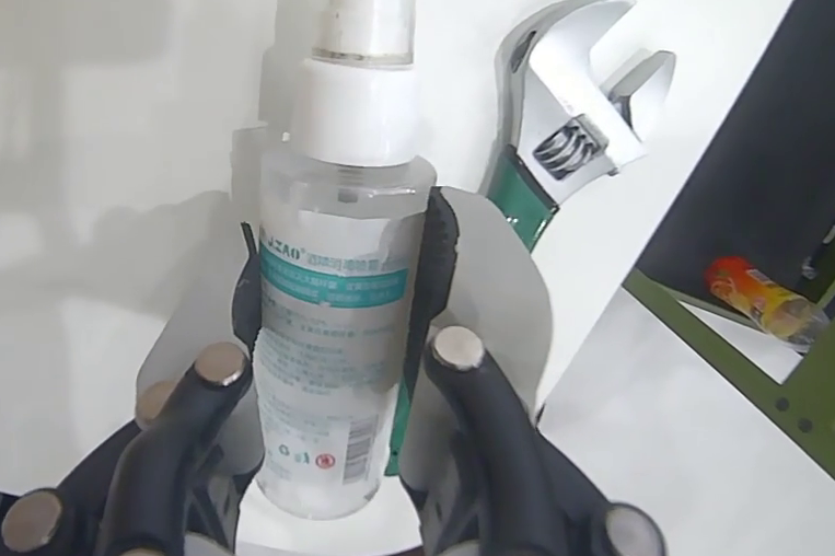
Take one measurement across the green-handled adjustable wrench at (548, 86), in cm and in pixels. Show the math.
Actual size: about 4.3 cm
Edges: (507, 38), (619, 169)
Size in pixels = sqrt((619 - 507)^2 + (169 - 38)^2) = 172 px
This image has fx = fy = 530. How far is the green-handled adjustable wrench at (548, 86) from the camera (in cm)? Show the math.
Depth = focal length * actual size / size in pixels = 530 * 4.3 / 172 = 13.2 cm
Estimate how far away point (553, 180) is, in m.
0.134
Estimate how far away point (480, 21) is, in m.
0.125
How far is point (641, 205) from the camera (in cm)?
14.5
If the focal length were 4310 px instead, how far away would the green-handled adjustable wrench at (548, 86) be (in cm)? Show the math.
Depth = focal length * actual size / size in pixels = 4310 * 4.3 / 172 = 107.8 cm
